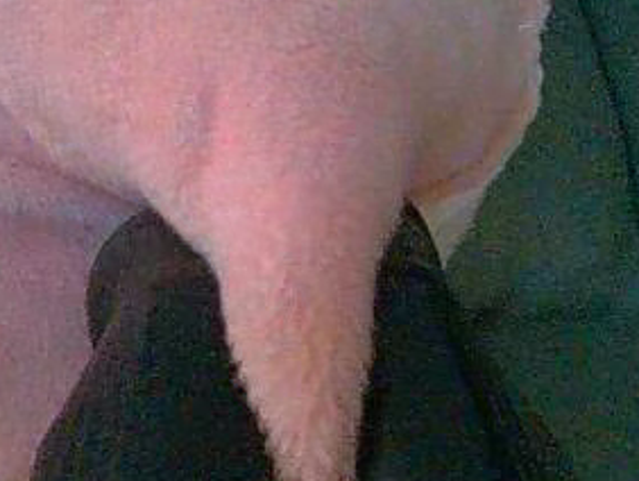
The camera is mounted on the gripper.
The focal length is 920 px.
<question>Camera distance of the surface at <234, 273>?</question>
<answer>0.065 metres</answer>
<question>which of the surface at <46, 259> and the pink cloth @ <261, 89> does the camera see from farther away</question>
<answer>The surface at <46, 259></answer>
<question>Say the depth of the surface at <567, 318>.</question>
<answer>0.311 metres</answer>
